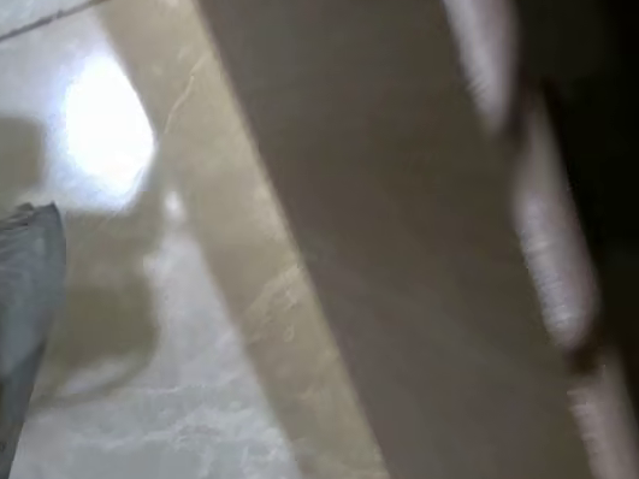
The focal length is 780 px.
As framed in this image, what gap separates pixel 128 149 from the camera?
0.611 m

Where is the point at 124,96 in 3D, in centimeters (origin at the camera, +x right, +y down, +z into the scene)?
(-15.3, -11.0, 60.7)

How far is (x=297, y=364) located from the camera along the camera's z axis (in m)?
0.666

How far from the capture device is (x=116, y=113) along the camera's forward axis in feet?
1.989

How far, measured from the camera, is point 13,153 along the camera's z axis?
58.9 cm

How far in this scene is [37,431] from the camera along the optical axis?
2.019 ft

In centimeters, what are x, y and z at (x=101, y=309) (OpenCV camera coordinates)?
(-17.6, 5.7, 61.8)

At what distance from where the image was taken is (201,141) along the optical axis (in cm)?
62.6

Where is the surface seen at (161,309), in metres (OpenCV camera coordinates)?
(-0.130, 0.058, 0.630)

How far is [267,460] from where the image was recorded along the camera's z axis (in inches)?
26.23

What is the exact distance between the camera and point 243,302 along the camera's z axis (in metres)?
0.648

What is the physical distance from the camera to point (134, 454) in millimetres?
633
